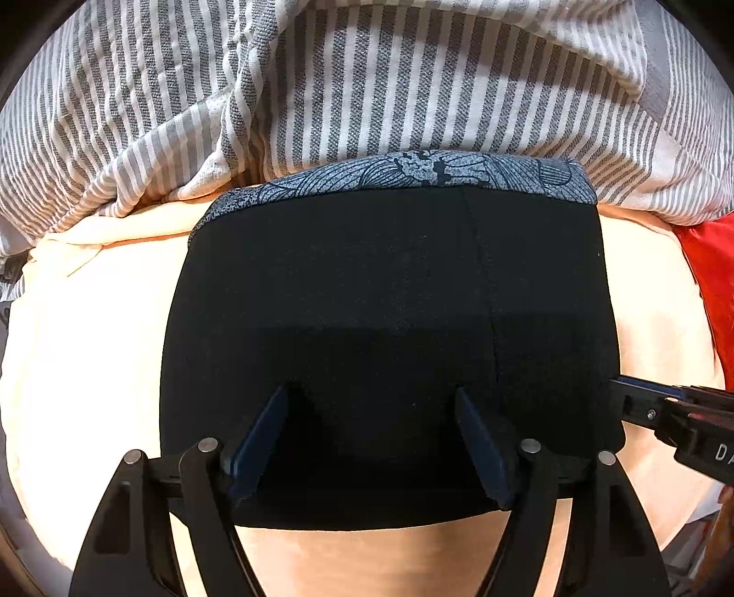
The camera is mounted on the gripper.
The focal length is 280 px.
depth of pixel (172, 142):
16.0cm
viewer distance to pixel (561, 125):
15.3cm
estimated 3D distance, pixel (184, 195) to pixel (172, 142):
6.0cm
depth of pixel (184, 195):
21.0cm
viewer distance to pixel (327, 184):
16.2cm
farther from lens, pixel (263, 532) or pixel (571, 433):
Pixel (263, 532)
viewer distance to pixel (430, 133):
17.5cm
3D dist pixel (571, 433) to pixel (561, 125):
22.5cm
